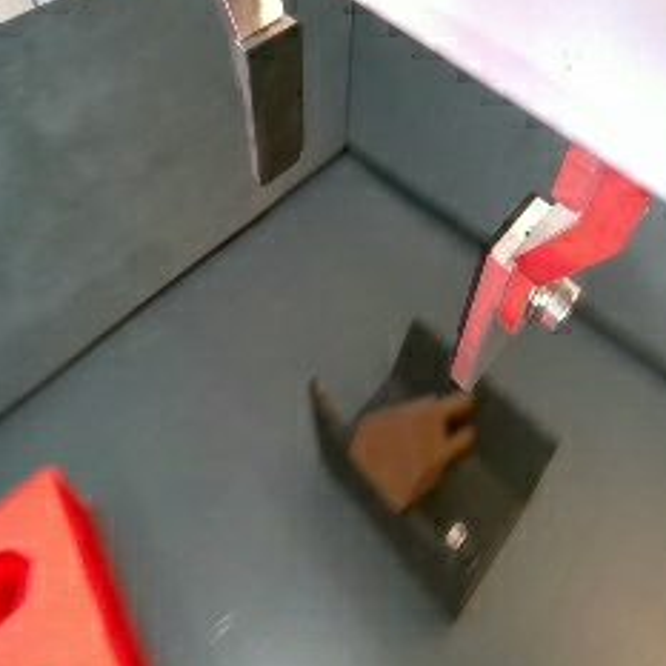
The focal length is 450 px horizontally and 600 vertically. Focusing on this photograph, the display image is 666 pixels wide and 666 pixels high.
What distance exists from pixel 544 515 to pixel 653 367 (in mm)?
141

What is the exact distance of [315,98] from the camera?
501mm

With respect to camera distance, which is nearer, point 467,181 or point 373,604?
point 373,604

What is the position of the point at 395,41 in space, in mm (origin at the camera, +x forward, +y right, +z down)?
(487, 69, -239)

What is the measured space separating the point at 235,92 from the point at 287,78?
14.41 inches

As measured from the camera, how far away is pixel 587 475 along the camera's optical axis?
12.13 inches

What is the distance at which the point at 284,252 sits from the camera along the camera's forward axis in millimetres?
448

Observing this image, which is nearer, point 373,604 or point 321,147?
point 373,604

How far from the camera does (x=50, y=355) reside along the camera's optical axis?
38.3 centimetres

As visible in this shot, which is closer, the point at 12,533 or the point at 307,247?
the point at 12,533

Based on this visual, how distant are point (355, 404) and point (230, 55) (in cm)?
30.1

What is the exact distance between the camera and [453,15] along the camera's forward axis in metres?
0.079

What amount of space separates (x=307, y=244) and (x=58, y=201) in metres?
0.223

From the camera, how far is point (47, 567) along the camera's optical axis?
0.834 ft

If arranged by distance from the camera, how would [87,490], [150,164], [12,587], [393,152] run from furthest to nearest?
1. [393,152]
2. [150,164]
3. [87,490]
4. [12,587]

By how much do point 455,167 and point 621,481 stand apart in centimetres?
25.4

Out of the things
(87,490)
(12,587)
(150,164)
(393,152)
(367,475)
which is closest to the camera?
(367,475)

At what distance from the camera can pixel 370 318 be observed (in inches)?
15.59

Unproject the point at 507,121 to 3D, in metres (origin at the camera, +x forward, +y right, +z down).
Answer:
(0.414, 0.162, -0.148)

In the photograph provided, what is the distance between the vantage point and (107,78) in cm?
40.5

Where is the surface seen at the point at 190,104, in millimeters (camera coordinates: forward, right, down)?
(438, -140, -168)

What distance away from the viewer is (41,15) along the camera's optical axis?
1.257 ft

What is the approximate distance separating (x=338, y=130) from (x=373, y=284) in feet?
0.573
